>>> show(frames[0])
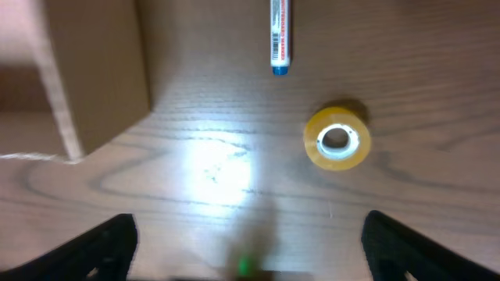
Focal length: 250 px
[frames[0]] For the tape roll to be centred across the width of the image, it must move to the left.
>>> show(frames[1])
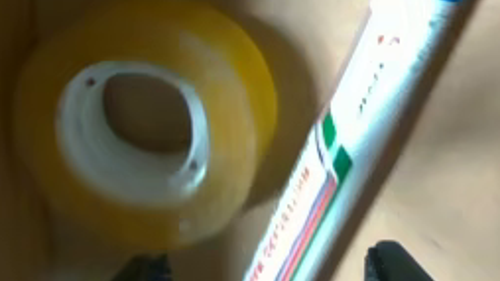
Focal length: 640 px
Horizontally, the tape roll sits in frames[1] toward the left.
